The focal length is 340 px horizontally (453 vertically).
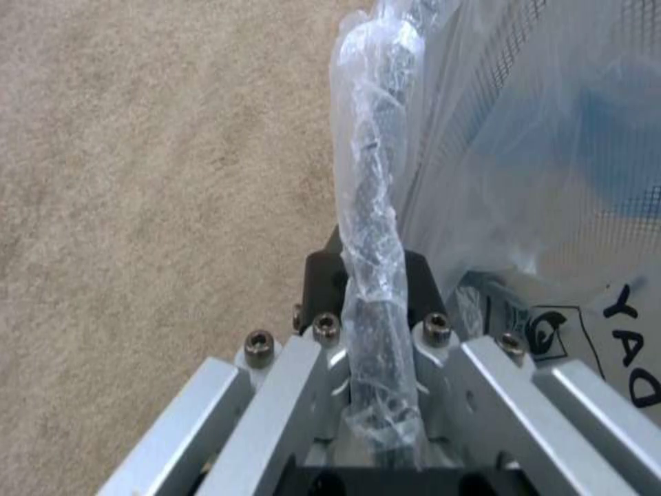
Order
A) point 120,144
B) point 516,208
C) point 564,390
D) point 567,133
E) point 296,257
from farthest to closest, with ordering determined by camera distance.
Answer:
point 120,144
point 296,257
point 516,208
point 567,133
point 564,390

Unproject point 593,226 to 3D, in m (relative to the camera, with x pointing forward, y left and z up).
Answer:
(0.177, -0.140, 0.010)

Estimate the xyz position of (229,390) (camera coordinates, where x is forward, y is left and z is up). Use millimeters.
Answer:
(79, 25, -25)

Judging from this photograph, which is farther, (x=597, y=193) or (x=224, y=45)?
(x=224, y=45)

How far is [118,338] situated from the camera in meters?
0.315

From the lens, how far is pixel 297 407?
7.4cm

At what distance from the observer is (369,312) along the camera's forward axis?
0.097 metres

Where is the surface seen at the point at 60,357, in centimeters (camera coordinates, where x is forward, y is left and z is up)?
(31.0, 26.1, -7.5)

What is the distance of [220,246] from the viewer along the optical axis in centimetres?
34.2

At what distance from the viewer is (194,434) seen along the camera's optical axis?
0.069 m

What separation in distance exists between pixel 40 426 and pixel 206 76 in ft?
1.050

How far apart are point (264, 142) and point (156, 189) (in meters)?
0.125

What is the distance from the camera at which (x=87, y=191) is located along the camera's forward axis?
360mm

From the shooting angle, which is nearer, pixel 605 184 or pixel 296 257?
pixel 605 184

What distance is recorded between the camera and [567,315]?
0.200 m

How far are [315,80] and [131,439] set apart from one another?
0.340m

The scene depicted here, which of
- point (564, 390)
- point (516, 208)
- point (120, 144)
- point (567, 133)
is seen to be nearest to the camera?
point (564, 390)

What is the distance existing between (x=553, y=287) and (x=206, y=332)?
0.284 metres

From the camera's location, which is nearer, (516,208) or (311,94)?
(516,208)

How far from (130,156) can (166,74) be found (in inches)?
3.63

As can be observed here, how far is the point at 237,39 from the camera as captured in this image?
16.50 inches

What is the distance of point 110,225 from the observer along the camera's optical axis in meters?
0.349

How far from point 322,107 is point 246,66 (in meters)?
0.107
